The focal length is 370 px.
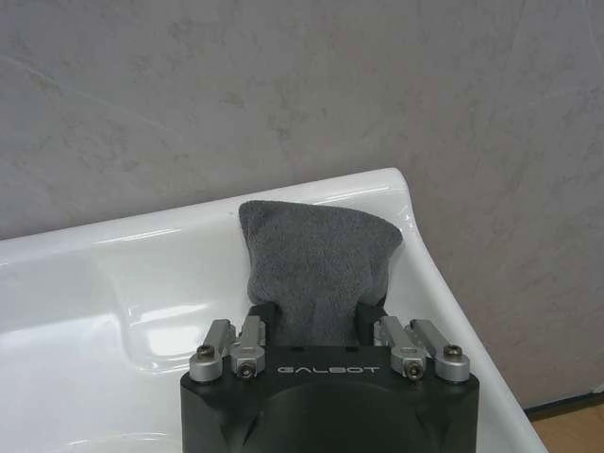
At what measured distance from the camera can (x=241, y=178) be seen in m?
0.259

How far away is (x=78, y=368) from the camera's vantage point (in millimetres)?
249

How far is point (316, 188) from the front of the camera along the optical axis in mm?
237

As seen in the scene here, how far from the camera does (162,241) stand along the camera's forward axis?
0.245 metres

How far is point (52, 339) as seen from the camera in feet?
0.842

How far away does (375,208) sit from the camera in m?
0.232

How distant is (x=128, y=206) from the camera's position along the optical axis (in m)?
0.258

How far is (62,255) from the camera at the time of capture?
9.50 inches

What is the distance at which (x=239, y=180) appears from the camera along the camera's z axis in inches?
10.18
